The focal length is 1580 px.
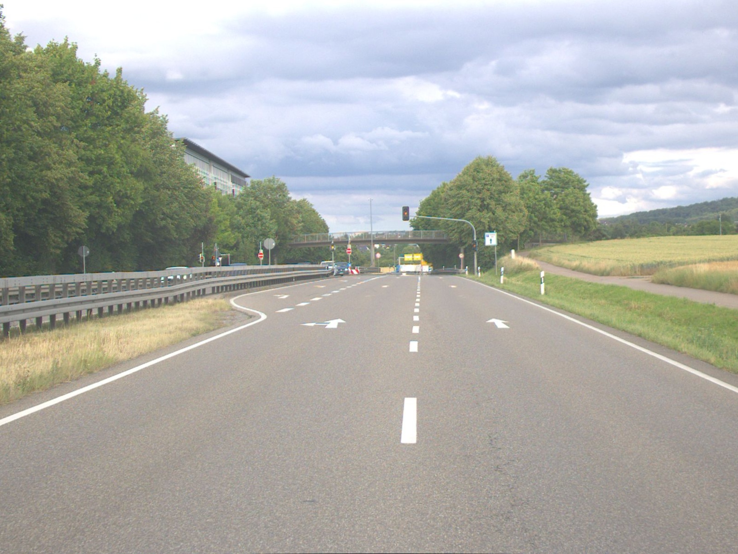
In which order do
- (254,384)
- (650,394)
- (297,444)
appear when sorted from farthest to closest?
(254,384), (650,394), (297,444)

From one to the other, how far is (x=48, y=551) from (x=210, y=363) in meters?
13.5

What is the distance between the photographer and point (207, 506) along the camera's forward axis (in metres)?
9.53

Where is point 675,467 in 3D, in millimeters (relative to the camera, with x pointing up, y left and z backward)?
(-1347, -2177, -11228)

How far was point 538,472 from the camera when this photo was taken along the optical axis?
435 inches

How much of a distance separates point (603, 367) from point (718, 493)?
1096 cm

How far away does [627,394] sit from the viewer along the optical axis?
1703 cm

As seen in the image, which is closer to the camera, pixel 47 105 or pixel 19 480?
pixel 19 480

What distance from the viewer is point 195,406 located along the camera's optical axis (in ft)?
51.2

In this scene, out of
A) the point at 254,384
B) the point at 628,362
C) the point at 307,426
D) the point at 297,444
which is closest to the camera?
the point at 297,444

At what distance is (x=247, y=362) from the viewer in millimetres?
21806

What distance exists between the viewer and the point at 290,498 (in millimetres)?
9742

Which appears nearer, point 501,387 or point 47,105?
point 501,387

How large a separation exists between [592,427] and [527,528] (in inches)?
210

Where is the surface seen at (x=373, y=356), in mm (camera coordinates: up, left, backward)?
(-1146, -69, -22913)

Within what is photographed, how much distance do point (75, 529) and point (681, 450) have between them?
534 cm

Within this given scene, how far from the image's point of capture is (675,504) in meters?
9.57

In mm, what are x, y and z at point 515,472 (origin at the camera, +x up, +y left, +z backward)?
(-1357, -1027, -11080)

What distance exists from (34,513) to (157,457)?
2440 mm

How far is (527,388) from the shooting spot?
1782cm

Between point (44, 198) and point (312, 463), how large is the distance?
6598 cm

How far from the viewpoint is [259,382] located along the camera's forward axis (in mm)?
18299

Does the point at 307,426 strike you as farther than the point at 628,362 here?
No
